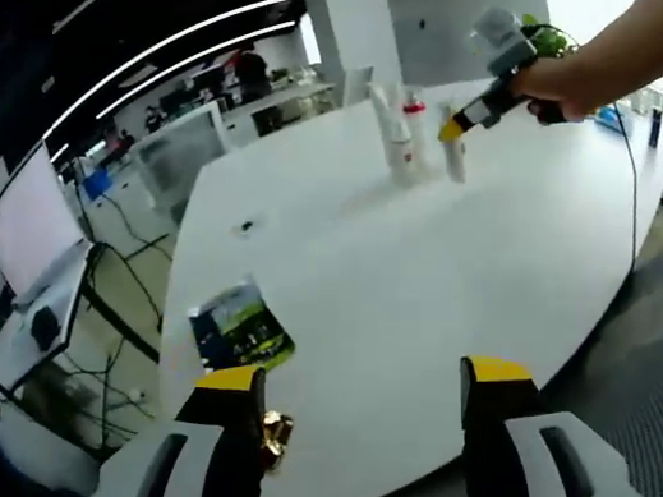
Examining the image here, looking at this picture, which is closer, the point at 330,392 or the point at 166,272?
the point at 330,392

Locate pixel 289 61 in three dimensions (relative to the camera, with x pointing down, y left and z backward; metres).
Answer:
(-3.822, 0.993, -4.614)

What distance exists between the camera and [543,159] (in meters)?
0.408

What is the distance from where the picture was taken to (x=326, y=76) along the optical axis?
2727 mm

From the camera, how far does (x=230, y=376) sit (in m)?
0.097

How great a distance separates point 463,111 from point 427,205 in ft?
0.528

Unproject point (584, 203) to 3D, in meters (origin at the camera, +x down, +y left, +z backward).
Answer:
(-0.069, -0.400, -0.286)

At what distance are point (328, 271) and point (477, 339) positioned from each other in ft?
0.647

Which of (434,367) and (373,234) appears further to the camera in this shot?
(373,234)

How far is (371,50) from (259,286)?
294.7 centimetres

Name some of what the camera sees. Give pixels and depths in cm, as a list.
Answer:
- potted plant (541, 37): 54.7 cm
- gold wrapper (274, 433): 20.5 cm
- held bottle (455, 160): 33.3 cm
- green packet (243, 326): 31.1 cm
- table (372, 265): 33.4 cm

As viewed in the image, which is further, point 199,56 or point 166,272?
point 199,56

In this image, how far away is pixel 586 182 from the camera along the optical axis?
319 mm

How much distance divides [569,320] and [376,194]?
1.163 ft

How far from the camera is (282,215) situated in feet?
1.600

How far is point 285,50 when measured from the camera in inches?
175.64

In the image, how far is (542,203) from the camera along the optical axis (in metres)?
0.319

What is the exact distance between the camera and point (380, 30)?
7.190 ft
